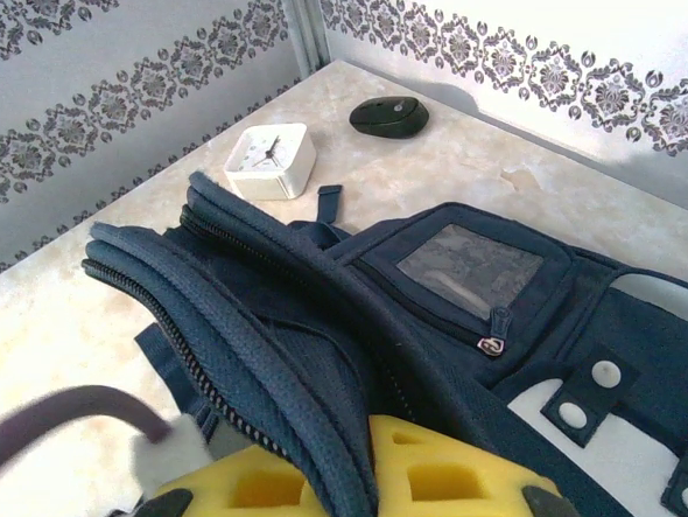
In terms of distance from the camera, does the spot at pixel x=474, y=226 exceed the spot at pixel x=393, y=215? Answer yes or no.
Answer:
No.
Can you tell me which is farther away, the spot at pixel x=373, y=371 or the spot at pixel x=222, y=298? Answer in a sentence.
Answer:
The spot at pixel x=373, y=371 is the farther one.
Estimate depth: the spot at pixel x=373, y=202. Roughly is fine. Tell me briefly.
Answer:
Roughly 49 cm from the viewpoint.
